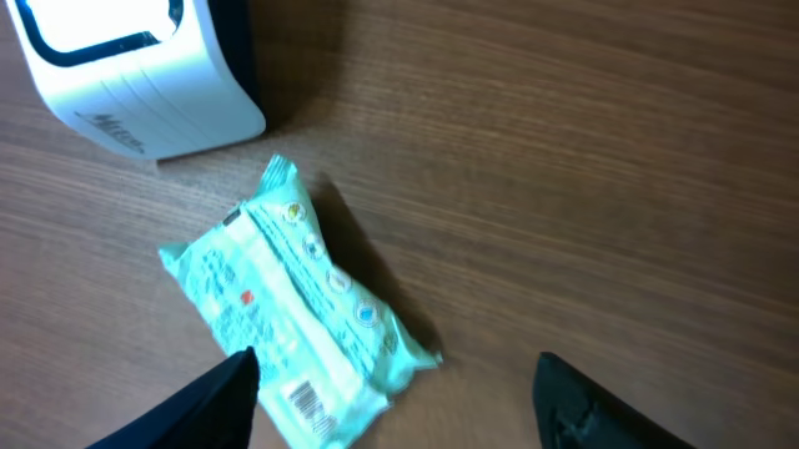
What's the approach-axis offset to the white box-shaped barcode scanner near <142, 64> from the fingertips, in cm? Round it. 11 centimeters
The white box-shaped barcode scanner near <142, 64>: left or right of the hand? left
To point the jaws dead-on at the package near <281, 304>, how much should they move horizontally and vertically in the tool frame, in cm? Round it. 5 centimeters to the left and 4 centimeters down
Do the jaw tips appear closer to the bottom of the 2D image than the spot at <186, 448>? no
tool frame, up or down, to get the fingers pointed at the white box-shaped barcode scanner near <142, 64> up
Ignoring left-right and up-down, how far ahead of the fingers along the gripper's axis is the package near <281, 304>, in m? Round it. 0.08 meters
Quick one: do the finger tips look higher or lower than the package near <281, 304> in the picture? lower
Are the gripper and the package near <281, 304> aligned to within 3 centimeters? no
